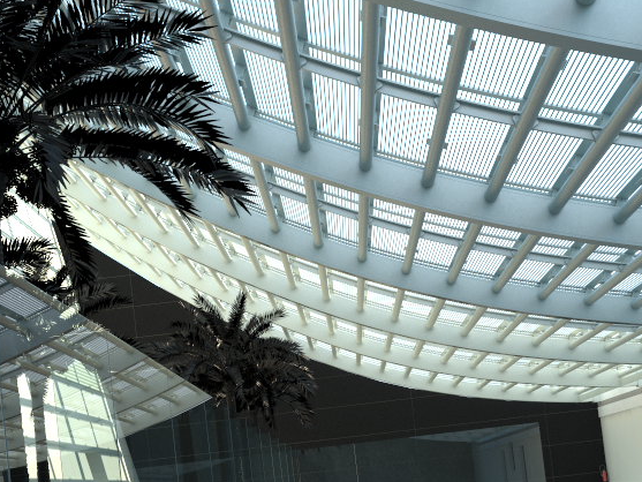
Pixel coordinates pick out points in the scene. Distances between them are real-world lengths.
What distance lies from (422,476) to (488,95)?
26806 millimetres

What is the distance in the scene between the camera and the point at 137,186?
21866mm

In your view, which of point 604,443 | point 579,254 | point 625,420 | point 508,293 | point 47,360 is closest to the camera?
point 47,360

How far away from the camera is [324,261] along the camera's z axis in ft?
70.0

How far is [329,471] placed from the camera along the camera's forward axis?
37294mm

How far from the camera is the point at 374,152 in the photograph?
15537 mm

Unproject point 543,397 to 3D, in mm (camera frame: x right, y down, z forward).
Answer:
(8610, 5976, 38473)

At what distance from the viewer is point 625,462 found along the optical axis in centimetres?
3570

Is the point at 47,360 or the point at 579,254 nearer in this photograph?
the point at 47,360

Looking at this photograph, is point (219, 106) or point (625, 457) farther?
point (625, 457)

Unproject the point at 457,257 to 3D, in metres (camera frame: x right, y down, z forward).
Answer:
(2.54, 0.33, 19.09)

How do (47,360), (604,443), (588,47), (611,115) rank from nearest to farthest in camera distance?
1. (47,360)
2. (588,47)
3. (611,115)
4. (604,443)

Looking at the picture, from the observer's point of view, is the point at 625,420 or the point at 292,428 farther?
the point at 292,428

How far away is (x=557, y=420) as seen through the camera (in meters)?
38.8

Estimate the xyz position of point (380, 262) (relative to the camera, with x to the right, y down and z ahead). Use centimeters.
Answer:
(125, 46, 2130)

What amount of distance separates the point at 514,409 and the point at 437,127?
91.3 ft

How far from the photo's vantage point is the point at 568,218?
1514cm

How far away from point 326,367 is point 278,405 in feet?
7.99

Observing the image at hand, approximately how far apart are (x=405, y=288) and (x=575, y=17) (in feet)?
40.1

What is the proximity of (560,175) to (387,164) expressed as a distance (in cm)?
252

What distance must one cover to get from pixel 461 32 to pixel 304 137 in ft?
15.9

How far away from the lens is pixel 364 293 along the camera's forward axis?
2505 cm

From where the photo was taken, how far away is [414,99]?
12.5 metres
